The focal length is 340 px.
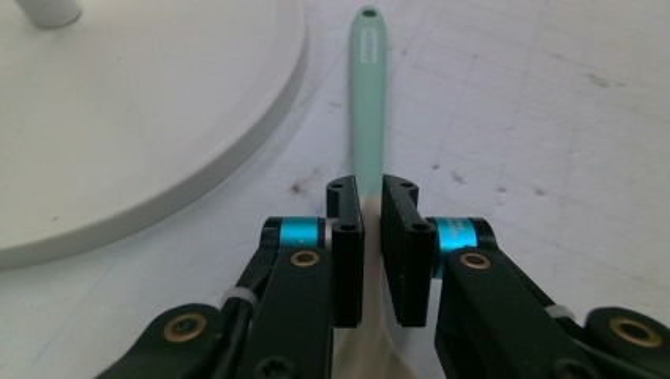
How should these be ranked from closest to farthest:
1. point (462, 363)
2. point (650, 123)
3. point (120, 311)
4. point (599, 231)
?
1. point (462, 363)
2. point (120, 311)
3. point (599, 231)
4. point (650, 123)

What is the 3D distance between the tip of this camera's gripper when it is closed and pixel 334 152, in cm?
2.9

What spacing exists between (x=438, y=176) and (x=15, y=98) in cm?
15.4

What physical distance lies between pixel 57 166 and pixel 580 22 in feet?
0.790

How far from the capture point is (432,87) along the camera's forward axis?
149mm

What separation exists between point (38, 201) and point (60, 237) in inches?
0.58

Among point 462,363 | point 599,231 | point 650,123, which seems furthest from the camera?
point 650,123

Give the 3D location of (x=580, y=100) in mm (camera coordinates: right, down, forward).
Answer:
(108, -39, 150)

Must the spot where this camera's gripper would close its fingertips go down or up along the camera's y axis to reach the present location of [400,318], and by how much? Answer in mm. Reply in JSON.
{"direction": "down", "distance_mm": 22}

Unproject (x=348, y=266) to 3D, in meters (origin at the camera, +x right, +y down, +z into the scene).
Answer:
(0.003, 0.017, 0.074)

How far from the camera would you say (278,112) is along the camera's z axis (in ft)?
0.438

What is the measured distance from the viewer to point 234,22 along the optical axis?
147 millimetres

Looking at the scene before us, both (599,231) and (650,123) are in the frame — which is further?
(650,123)

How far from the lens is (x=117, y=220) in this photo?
104 mm

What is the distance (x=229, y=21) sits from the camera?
0.147 m

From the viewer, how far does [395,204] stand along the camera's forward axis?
0.083m

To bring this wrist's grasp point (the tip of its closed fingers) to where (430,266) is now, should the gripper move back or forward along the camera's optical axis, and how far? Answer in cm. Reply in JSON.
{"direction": "back", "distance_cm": 4.0}

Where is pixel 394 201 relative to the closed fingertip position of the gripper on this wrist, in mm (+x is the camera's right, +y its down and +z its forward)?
(5, -5, -29)

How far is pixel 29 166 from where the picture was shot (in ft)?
0.355

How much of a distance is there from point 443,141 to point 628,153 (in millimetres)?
75

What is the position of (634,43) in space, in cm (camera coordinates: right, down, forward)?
(15.0, -7.3, 17.1)

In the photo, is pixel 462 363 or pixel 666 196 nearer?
pixel 462 363

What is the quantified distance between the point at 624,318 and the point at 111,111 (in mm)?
150

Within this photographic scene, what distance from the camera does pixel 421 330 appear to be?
0.286 feet

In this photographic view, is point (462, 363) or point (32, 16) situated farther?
point (32, 16)

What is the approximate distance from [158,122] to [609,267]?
0.525 feet

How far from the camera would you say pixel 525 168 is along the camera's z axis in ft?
0.428
